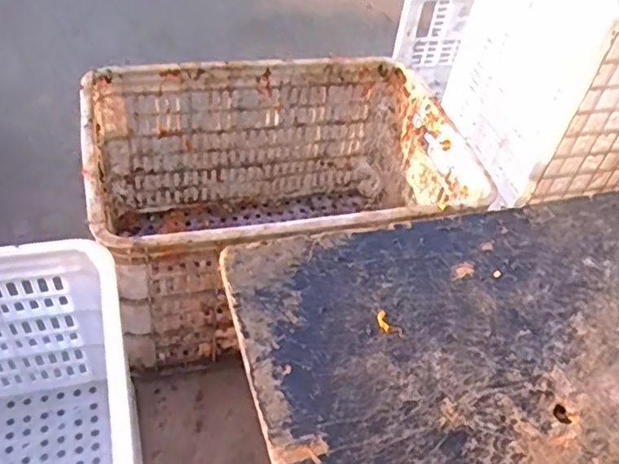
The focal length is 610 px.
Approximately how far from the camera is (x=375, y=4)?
200.4 cm

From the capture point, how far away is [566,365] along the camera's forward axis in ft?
2.101

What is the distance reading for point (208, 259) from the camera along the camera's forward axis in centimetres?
74.1

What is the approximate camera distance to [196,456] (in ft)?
2.701

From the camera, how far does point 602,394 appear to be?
62.4 cm

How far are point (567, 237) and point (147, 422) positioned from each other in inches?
24.03

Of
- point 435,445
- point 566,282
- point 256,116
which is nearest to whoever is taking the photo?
point 435,445

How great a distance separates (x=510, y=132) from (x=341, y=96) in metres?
0.297

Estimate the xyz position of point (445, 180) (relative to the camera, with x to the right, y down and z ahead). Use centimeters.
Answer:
(21.1, -8.0, 94.9)

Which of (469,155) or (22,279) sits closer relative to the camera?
(22,279)

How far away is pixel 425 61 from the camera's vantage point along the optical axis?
1532 millimetres

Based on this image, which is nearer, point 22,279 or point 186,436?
point 22,279

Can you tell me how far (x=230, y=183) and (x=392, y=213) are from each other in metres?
0.433

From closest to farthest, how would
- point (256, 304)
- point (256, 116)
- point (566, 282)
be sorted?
point (256, 304) → point (566, 282) → point (256, 116)

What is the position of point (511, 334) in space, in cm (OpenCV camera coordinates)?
(21.7, 11.0, 65.6)

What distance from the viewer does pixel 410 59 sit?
1510mm

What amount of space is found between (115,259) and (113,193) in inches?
14.87

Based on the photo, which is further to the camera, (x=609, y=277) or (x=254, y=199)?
(x=254, y=199)

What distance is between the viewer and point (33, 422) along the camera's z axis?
2.683 ft

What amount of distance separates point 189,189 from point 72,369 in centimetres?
38.4

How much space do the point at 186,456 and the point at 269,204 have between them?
0.513m

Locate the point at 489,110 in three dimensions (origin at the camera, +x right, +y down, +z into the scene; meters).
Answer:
(0.323, -0.218, 1.097)

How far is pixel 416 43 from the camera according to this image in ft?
4.903
